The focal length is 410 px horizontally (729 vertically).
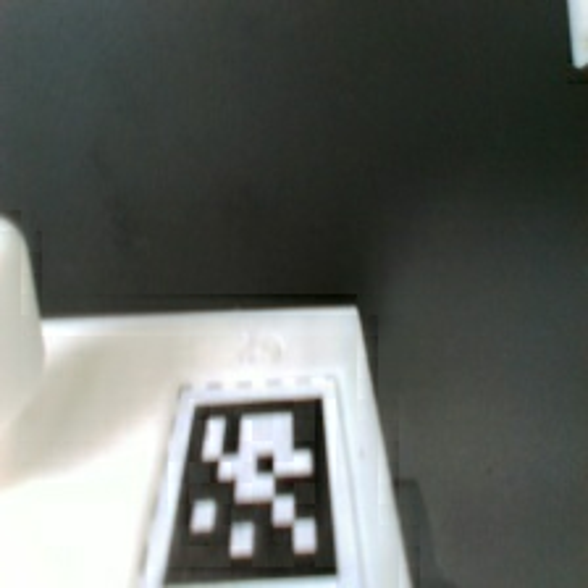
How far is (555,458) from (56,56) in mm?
132

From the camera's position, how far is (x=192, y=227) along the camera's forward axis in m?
0.102

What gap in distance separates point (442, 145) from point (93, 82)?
81 millimetres

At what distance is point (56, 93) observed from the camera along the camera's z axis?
0.098 metres

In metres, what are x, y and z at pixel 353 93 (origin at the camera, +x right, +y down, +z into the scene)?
(0.012, -0.025, 0.092)

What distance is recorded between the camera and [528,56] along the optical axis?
0.088 m

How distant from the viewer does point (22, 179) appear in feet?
0.336

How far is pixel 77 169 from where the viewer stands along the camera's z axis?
3.99 inches

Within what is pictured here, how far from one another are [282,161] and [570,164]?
64 mm

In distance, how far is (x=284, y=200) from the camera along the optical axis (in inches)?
3.87

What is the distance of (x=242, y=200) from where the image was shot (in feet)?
0.325

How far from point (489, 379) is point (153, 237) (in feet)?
0.279

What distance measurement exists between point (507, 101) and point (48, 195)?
10.8 centimetres

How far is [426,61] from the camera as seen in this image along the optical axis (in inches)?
3.54

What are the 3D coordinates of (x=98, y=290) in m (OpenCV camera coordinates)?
(-0.051, 0.000, 0.107)

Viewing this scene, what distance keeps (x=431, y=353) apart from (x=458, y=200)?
0.022 meters

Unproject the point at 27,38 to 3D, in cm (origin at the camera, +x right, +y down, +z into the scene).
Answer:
(-6.3, -3.3, 9.6)

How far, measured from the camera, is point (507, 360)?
101mm
